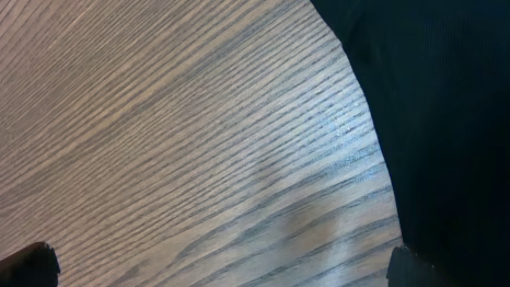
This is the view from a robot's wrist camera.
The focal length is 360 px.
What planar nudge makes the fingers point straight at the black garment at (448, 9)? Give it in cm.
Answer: 9.4 cm to the right, then 5.7 cm up
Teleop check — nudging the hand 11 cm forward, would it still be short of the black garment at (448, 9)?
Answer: no
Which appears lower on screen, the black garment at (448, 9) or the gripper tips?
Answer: the gripper tips
